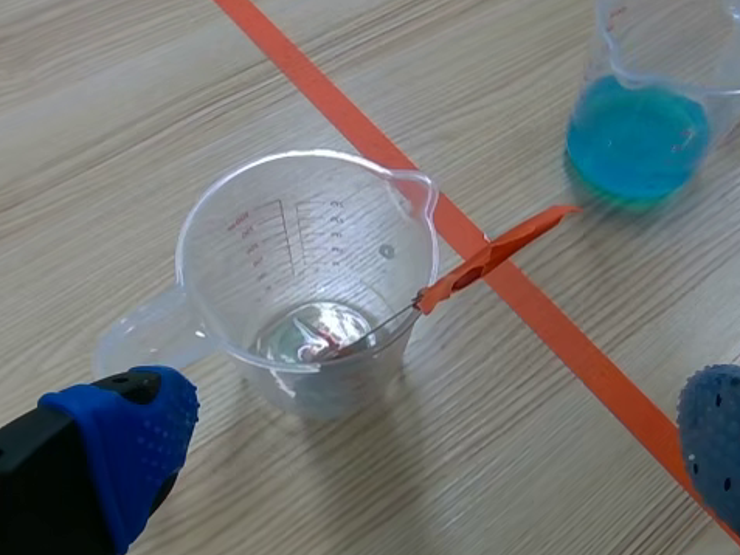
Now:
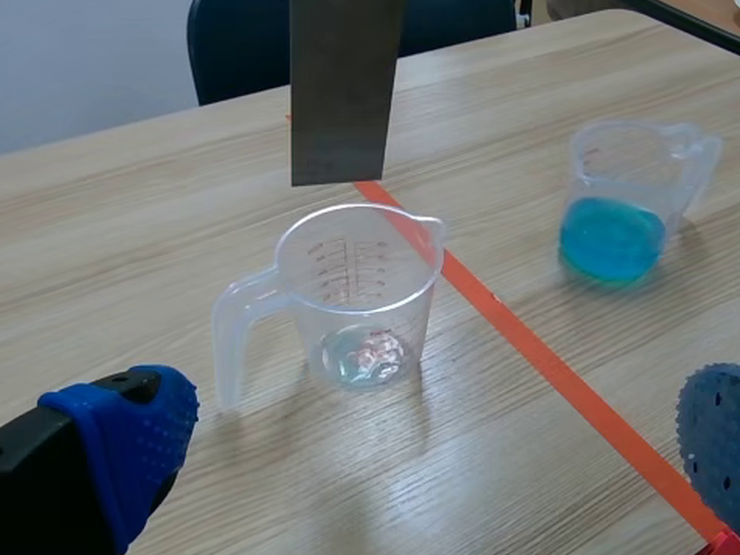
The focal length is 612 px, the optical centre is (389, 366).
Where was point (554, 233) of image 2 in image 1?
[559, 127]
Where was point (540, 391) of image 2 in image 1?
[559, 383]
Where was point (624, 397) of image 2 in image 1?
[665, 383]
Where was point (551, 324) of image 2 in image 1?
[564, 277]
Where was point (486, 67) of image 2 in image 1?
out of view
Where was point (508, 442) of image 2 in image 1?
[524, 466]
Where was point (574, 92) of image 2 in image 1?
out of view
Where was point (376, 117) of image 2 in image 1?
moved
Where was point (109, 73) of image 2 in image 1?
out of view
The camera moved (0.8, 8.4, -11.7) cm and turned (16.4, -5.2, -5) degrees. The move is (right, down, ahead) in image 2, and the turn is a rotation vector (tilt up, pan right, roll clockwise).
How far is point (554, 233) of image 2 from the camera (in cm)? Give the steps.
Same point in image 1: (559, 127)
Lens distortion: small
Without the rotation = (559, 127) rotated by (-16.4, 5.2, 5) degrees = (620, 326)
Disparity in y = 326 − 233 = 93 px
Pixels from centre = 326 − 366 = -40 px
Depth = (focal length × move down − pixels from centre × move ahead) ÷ disparity = (612 × 8.4 − (-40) × (-11.7)) ÷ 93 = (5140.8 − 468) ÷ 93 = 4672.8 ÷ 93 = 50.2 cm
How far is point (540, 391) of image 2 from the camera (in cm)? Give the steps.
Same point in image 1: (559, 383)
Lens distortion: small
Without the rotation = (559, 383) rotated by (-16.4, 5.2, 5) degrees = (622, 587)
Disparity in y = 587 − 391 = 196 px
Pixels from centre = 587 − 366 = 221 px
Depth = (focal length × move down − pixels from centre × move ahead) ÷ disparity = (612 × 8.4 − 221 × (-11.7)) ÷ 196 = (5140.8 − (-2585.7)) ÷ 196 = 7726.5 ÷ 196 = 39.4 cm
